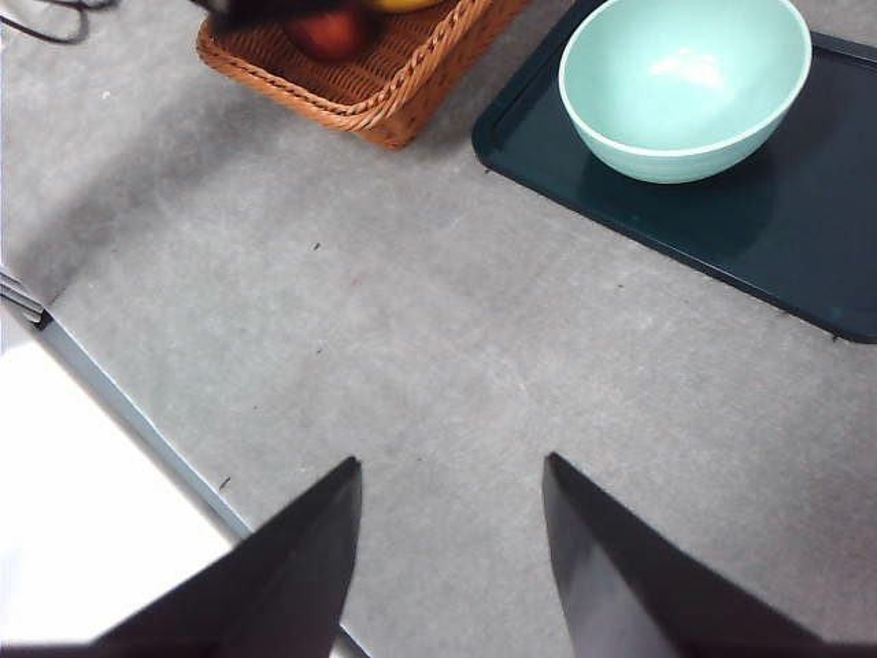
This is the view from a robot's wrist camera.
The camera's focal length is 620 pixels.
- fingertip-to-dark green tray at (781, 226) distance (metres): 0.276
- Gripper-view vertical move to the teal bowl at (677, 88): up
- lateral move to align with the teal bowl (metres; use signs: + is right): +0.136
- the teal bowl depth along approach from the gripper tips (metres): 0.292
